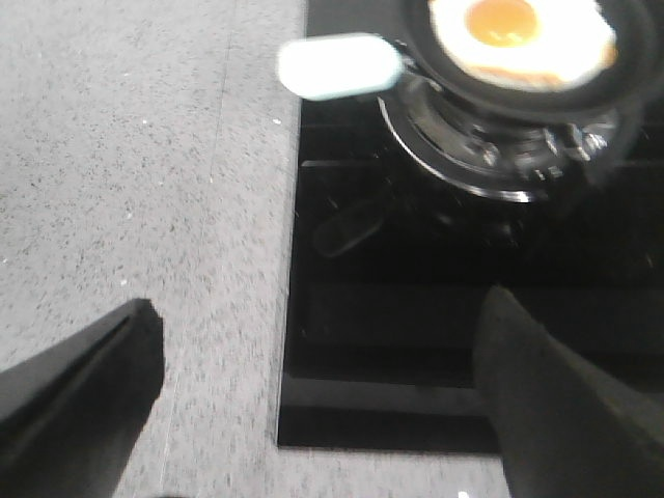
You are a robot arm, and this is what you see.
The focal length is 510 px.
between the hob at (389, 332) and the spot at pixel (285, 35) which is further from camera The spot at pixel (285, 35).
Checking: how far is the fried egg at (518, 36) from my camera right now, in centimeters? 29.6 cm.
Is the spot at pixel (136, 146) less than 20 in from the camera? Yep.
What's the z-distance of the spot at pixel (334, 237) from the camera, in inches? 13.0 in.
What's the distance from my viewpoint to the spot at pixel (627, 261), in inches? 12.4 in.
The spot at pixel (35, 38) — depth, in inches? 16.4 in.
